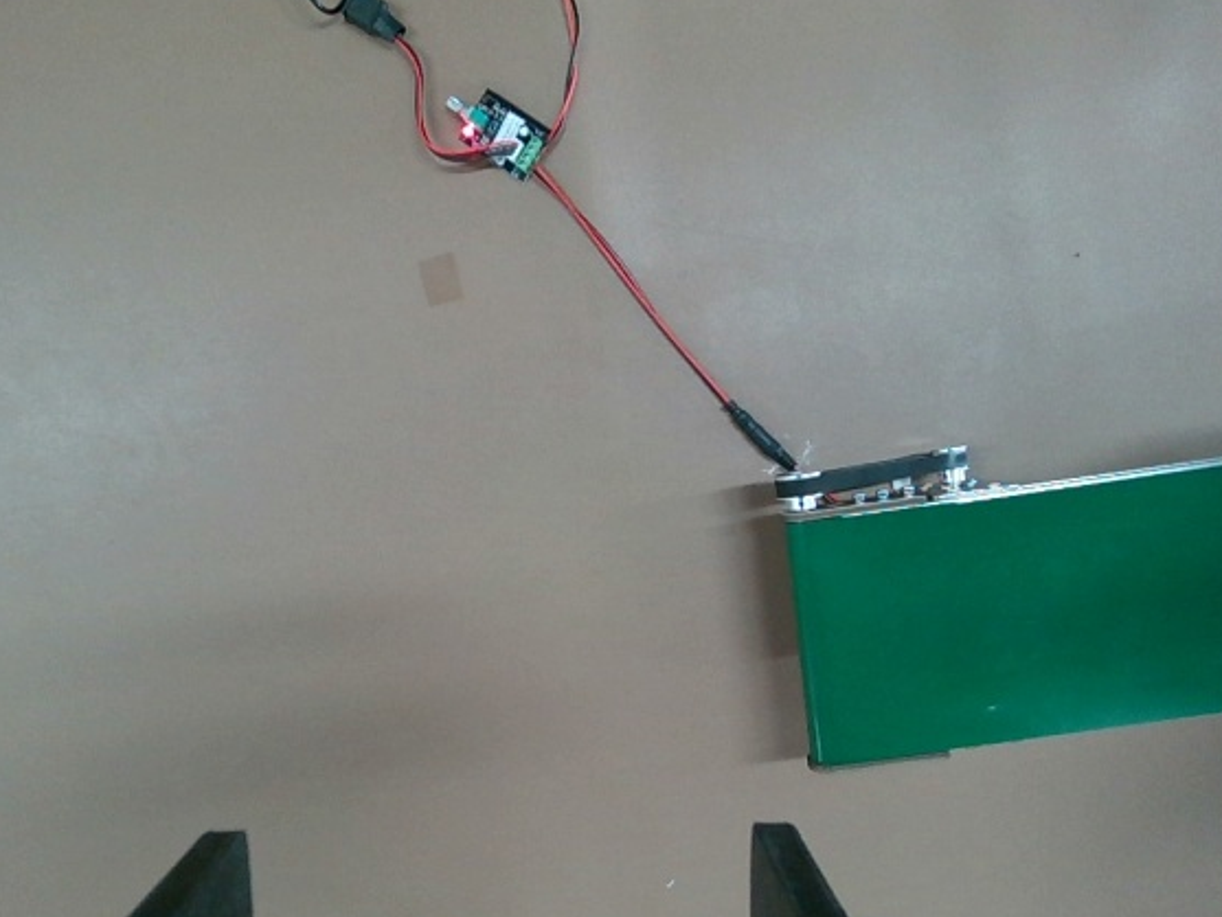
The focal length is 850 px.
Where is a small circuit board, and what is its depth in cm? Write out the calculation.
Pixel: (496, 126)
Endpoints: (452, 97), (538, 157)
Apparent size = √((538 - 452)² + (157 - 97)²) = 105 px
Physical size ≈ 6.6 cm
Depth = focal length × physical size / apparent size = 850 × 6.6 / 105 = 53.4 cm
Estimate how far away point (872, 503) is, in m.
0.492
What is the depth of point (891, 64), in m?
0.520
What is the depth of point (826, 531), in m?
0.489
